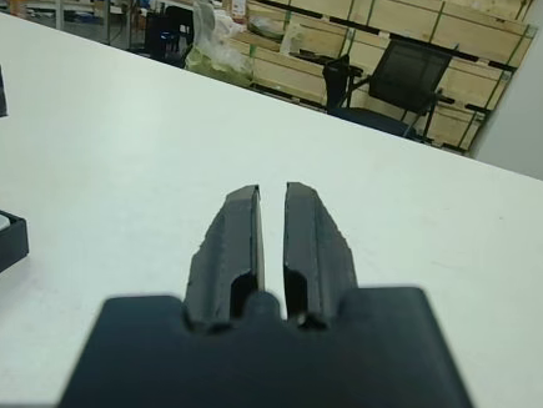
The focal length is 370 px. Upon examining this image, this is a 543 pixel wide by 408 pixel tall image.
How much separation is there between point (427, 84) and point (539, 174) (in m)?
0.915

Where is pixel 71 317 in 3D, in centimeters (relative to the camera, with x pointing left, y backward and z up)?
(9.0, -16.7, -5.1)

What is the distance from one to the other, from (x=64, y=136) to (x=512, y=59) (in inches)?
107.64

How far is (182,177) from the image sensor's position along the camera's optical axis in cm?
31.3

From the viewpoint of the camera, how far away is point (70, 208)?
0.239 meters

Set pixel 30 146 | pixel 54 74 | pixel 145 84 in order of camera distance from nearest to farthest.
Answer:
1. pixel 30 146
2. pixel 54 74
3. pixel 145 84

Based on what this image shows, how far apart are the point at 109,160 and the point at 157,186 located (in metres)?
0.055

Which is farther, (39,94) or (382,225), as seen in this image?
(39,94)

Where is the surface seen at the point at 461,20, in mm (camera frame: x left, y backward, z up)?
(-1202, -2350, 1163)

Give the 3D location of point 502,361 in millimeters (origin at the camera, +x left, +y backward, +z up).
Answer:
(-130, -206, -89)

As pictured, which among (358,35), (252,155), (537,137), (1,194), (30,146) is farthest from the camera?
(358,35)

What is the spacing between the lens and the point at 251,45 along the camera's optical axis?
275.8 cm

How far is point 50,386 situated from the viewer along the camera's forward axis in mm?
138

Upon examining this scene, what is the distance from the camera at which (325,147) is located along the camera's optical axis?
0.476 meters

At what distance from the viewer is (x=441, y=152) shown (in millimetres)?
587

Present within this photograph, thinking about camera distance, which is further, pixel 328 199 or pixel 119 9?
pixel 119 9

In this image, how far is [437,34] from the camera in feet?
7.935

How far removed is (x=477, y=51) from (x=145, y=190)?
8.829 ft

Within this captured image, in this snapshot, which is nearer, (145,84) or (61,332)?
(61,332)

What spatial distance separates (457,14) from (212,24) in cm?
162.4

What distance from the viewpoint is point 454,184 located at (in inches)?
18.32

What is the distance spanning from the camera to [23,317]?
0.528 ft

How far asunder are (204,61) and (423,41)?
4.808 feet
